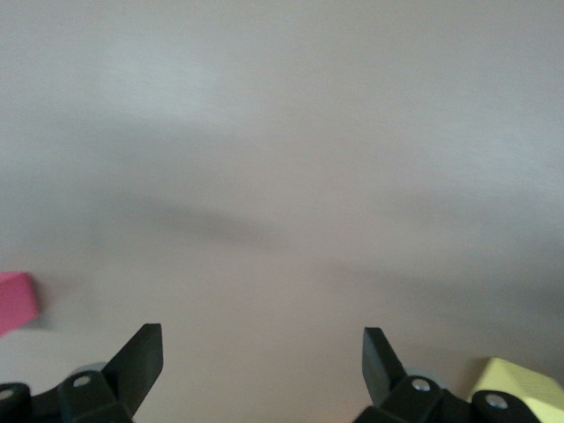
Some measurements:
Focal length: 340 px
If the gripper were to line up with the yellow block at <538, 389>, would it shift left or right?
I'm going with right.
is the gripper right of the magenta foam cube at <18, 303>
yes
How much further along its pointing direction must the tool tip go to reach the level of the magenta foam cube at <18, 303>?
233 mm or so.
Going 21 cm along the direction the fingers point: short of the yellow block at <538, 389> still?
no
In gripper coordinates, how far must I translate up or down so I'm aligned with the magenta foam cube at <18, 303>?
Shift 63 mm down.
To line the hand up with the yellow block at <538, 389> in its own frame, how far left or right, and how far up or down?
Move 251 mm right and 118 mm down.
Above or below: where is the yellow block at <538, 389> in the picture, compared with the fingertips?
The yellow block at <538, 389> appears below the fingertips in the picture.
